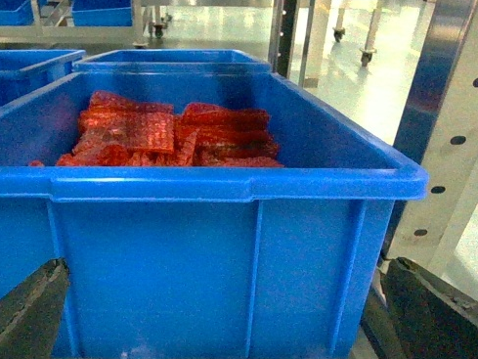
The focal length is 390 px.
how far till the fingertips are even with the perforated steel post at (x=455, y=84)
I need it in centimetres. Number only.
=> 22.9
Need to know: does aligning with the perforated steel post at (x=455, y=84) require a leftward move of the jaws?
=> Nope.
